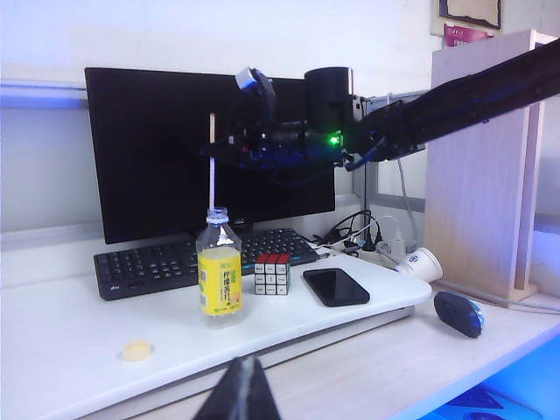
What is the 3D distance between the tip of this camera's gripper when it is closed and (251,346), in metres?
0.47

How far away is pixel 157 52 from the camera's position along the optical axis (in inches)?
34.76

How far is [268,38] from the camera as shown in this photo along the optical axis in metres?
1.02

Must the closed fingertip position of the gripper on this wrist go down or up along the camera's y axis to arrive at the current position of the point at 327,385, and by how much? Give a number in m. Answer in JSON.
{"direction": "down", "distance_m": 0.199}

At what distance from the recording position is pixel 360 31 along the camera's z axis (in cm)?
118.7

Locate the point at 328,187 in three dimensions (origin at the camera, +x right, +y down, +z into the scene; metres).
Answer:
(0.107, -0.061, 1.029)

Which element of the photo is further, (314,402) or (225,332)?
(225,332)

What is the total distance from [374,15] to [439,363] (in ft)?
3.37

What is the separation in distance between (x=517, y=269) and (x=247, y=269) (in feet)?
1.79

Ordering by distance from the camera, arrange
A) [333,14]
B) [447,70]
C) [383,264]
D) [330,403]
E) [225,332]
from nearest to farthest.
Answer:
[330,403], [225,332], [447,70], [383,264], [333,14]

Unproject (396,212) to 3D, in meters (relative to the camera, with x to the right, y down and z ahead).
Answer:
(0.319, 0.003, 1.158)

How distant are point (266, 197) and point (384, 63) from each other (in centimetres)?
64.2

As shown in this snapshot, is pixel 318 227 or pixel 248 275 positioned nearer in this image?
pixel 248 275

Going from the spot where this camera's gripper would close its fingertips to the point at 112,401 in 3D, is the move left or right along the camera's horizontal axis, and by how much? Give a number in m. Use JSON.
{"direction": "left", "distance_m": 0.185}

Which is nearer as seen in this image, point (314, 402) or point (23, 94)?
point (314, 402)

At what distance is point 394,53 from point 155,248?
954 millimetres

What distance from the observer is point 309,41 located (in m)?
1.09

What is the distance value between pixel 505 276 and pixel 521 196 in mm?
159

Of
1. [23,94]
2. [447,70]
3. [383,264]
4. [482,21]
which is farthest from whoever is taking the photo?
[482,21]

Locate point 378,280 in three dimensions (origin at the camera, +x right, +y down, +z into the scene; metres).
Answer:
(0.177, 0.135, 0.772)

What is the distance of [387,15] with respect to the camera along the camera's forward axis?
124.0cm

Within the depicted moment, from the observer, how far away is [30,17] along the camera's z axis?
0.75m

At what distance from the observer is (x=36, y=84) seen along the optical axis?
2.468 feet

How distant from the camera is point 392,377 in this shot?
557 mm

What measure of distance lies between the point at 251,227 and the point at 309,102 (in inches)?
20.61

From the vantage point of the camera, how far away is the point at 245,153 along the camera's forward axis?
52.8 centimetres

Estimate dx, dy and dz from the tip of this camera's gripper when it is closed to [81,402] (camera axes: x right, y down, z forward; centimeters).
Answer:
(-21.0, 16.6, 33.0)
